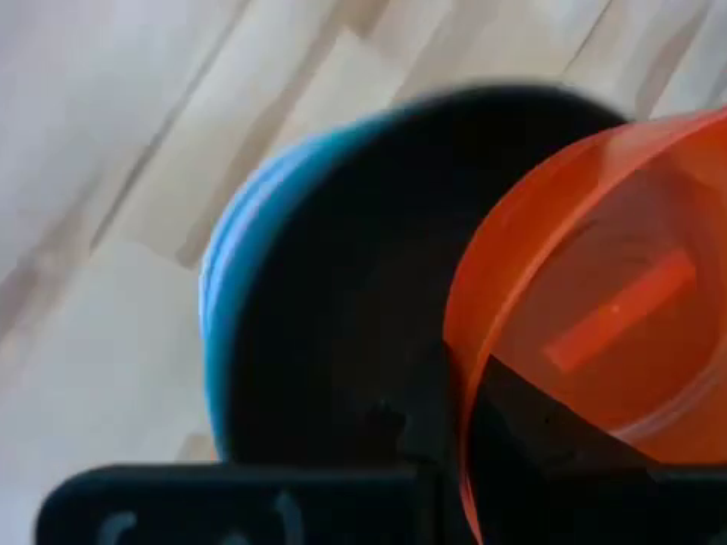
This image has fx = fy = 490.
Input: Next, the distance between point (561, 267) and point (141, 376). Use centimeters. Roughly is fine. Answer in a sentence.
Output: Point (141, 376) lies at a distance from point (561, 267) of about 23 centimeters.
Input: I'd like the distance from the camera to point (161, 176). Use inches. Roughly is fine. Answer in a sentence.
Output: Measured from the camera, point (161, 176) is 10 inches away.
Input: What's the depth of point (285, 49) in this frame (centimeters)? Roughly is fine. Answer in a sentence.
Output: Looking through the camera, point (285, 49) is about 26 centimeters away.
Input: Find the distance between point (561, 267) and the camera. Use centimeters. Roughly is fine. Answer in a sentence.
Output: Seen from the camera, point (561, 267) lies at a depth of 12 centimeters.
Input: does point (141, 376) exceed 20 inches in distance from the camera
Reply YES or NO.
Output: NO
